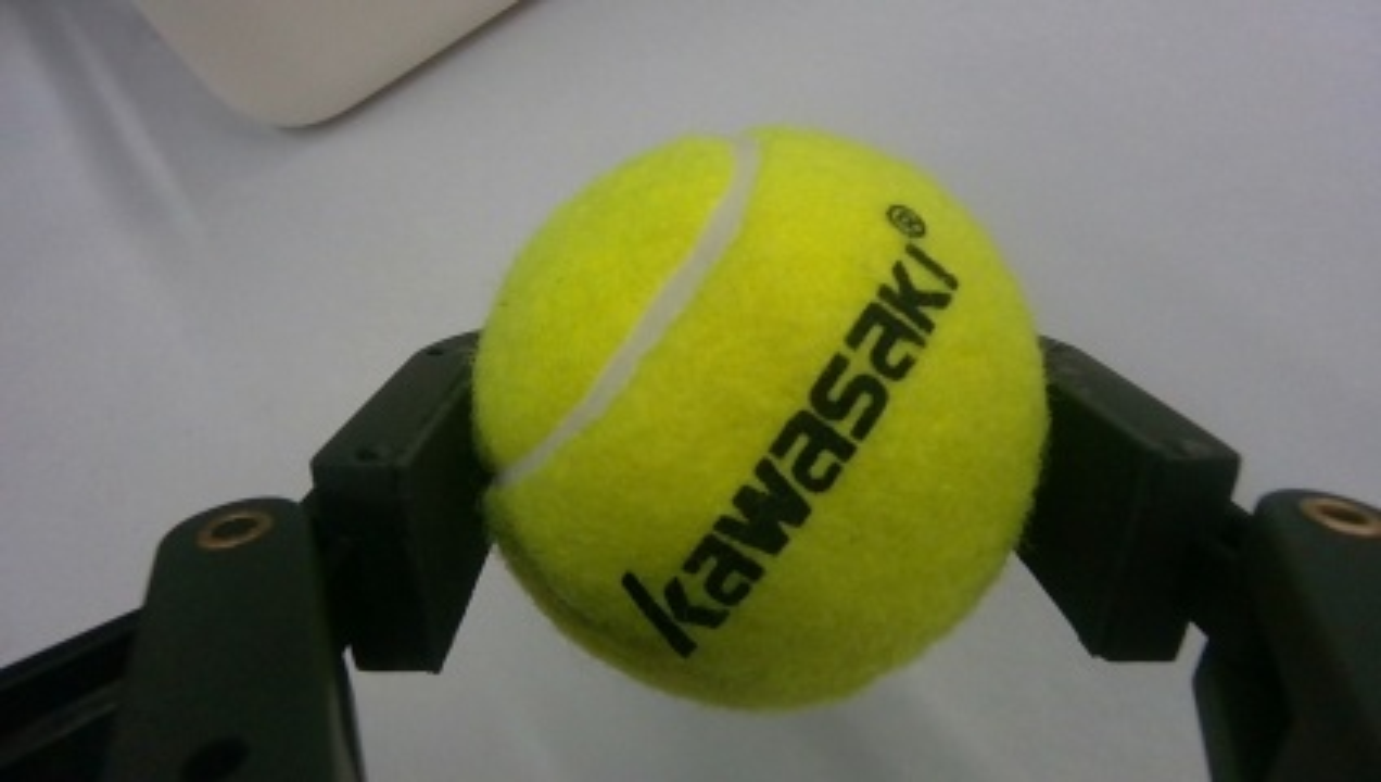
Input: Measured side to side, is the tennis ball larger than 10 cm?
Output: No.
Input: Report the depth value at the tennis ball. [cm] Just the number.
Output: 6.7
